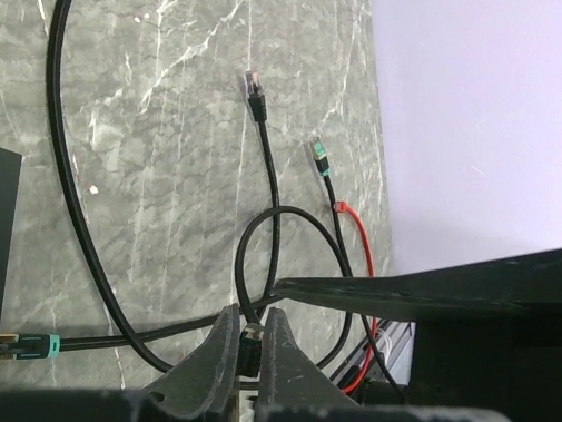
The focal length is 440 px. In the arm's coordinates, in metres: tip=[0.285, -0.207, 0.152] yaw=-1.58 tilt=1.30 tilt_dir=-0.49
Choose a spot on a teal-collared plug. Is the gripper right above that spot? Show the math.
Teal-collared plug: at (13, 345)
Spot straight below the gripper: (29, 315)
Offset right in the picture ≈ -0.016 m
Offset up in the picture ≈ -0.014 m
Picture right, in the arm's axes = (cos(yaw), sin(yaw)) = (cos(-1.58), sin(-1.58)) = (-0.009, -1.000)
Picture up, in the arm's axes = (-sin(yaw), cos(yaw)) = (1.000, -0.009)
Move = offset right * picture right + offset up * picture up = -0.016 * (-0.009, -1.000) + (-0.014) * (1.000, -0.009) = (-0.014, 0.016) m
New position = tip + move = (0.285, -0.207) + (-0.014, 0.016) = (0.271, -0.191) m
Distance to move = sqrt((-0.014)^2 + 0.016^2) = 0.021 m
Lined up (within 0.02 m)? 0.021 >= 0.02, so no
